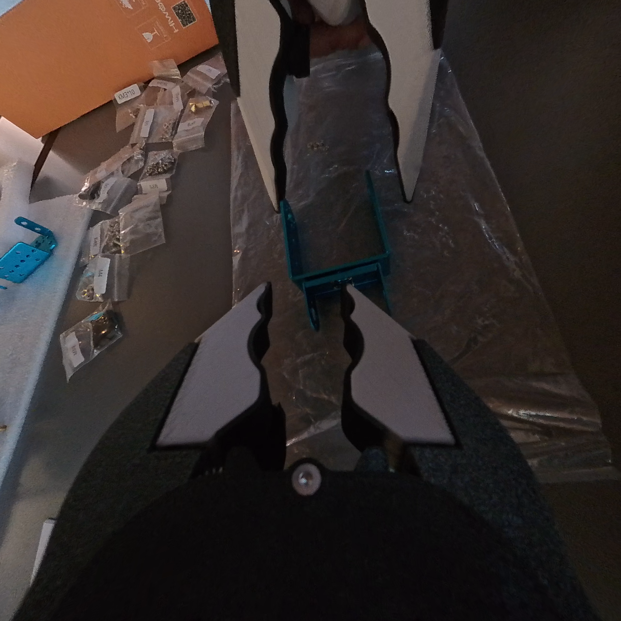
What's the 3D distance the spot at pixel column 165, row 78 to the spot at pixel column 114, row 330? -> approx 281mm
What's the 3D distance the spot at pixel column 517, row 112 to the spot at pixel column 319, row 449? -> approx 232mm
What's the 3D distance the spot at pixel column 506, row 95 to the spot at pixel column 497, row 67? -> approx 26mm
